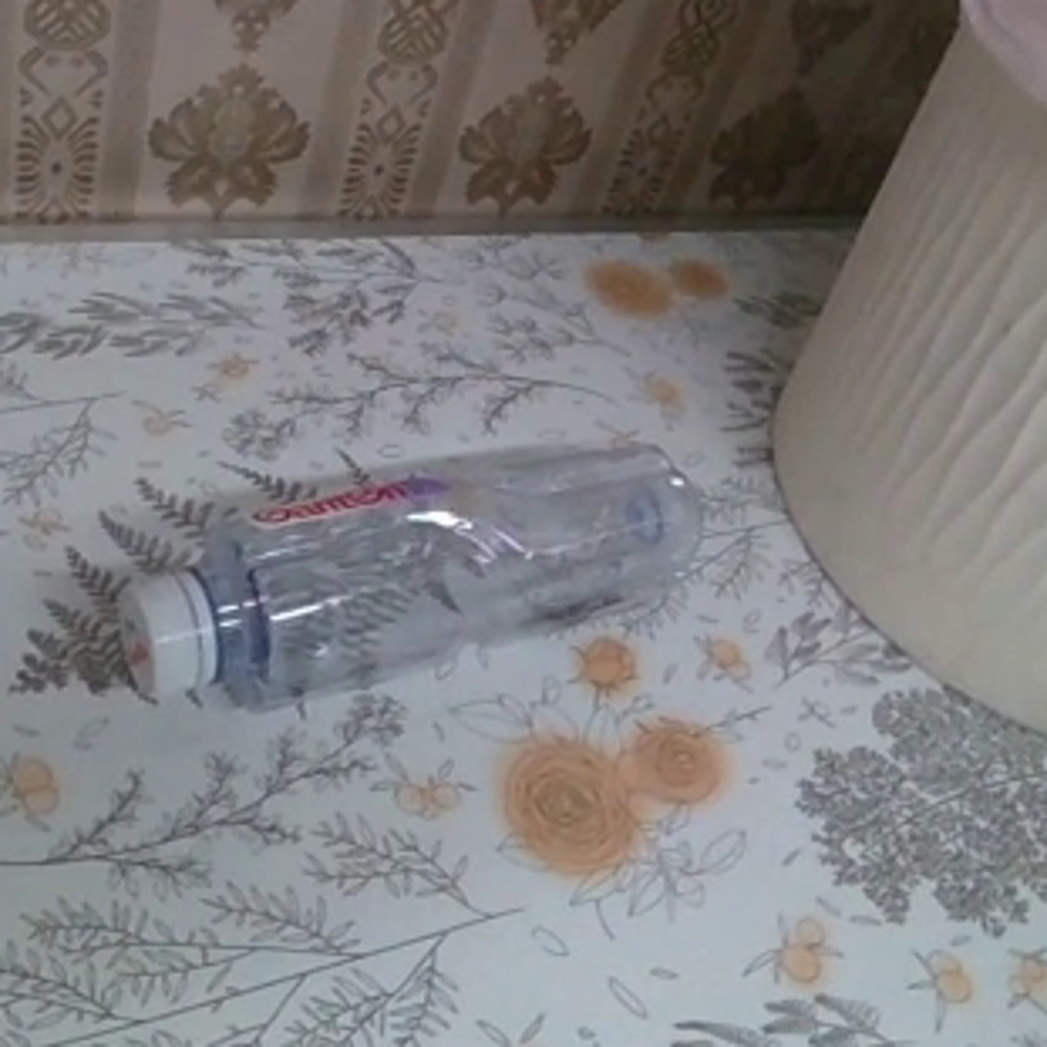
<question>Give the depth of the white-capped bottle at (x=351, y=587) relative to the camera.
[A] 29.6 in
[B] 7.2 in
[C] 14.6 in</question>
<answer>[C]</answer>
